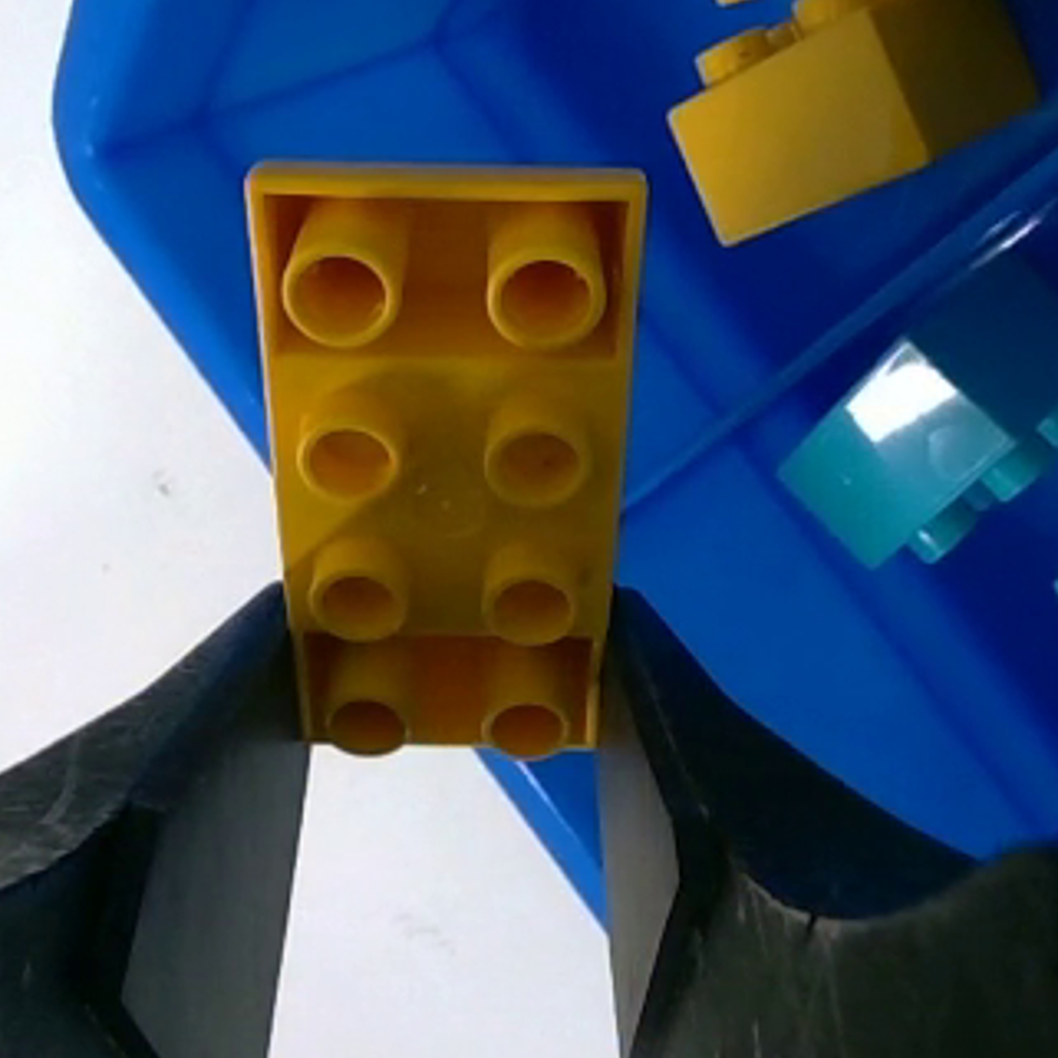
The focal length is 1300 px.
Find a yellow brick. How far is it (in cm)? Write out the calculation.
Position in the image: (894, 64)
Edges: (683, 157), (1008, 18)
Apparent size = sqrt((1008 - 683)**2 + (157 - 18)**2) = 353 px
Actual size ~ 4.3 cm
Distance from the camera = focal length * actual size / apparent size = 1300 * 4.3 / 353 = 15.8 cm
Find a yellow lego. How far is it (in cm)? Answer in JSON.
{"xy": [449, 308], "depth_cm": 11.3}
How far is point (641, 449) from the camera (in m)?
0.198
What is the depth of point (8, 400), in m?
0.467
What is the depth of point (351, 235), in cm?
10.6
